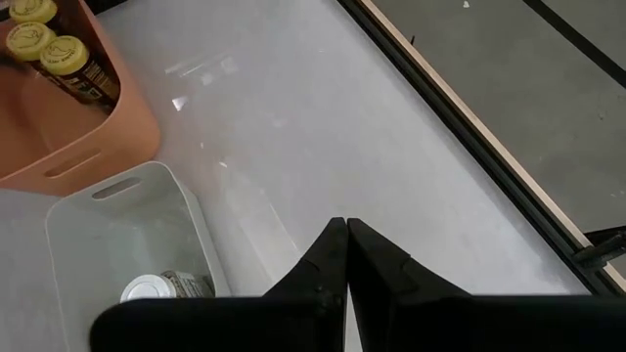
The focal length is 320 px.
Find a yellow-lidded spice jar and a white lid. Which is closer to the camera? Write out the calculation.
Yellow-lidded spice jar: at (68, 60), depth ~ 36.3 cm
White lid: at (151, 286), depth ~ 27.4 cm
Compare the depths: 27.4 < 36.3
Closer: white lid
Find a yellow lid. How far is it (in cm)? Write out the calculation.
Position in the image: (31, 35)
Opposite edges: (16, 56), (41, 23)
Apparent size = sqrt((41 - 16)**2 + (56 - 23)**2) = 41 px
Real size ~ 4.9 cm
Distance from the camera = focal length * real size / apparent size = 320 * 4.9 / 41 = 38.2 cm
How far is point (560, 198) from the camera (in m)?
1.231
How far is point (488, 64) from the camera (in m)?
1.435
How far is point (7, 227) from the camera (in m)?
0.416
